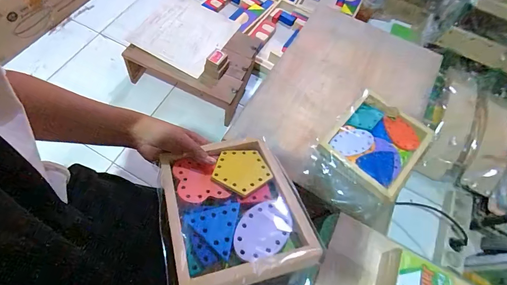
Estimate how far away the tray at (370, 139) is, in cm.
60.2
